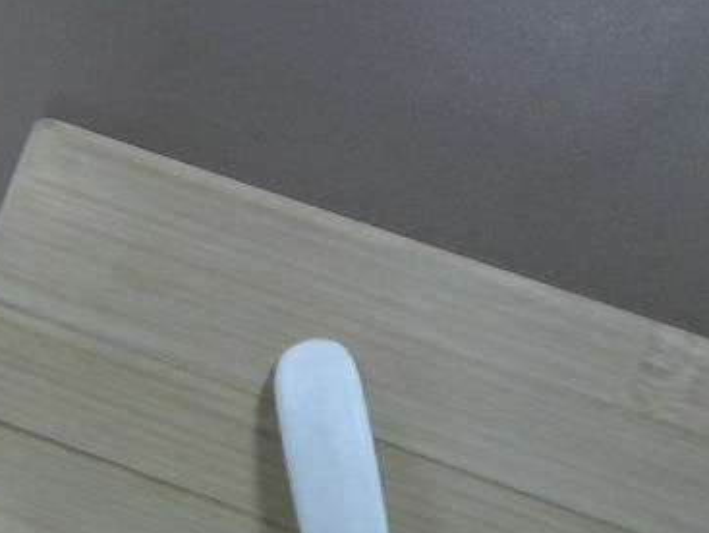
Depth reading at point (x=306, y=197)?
206 millimetres
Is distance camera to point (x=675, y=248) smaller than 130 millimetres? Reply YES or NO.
NO
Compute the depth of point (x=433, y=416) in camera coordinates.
187 millimetres
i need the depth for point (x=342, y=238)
189 millimetres
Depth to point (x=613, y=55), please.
213 millimetres
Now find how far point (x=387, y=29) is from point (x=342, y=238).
56 millimetres
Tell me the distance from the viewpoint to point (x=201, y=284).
187 millimetres
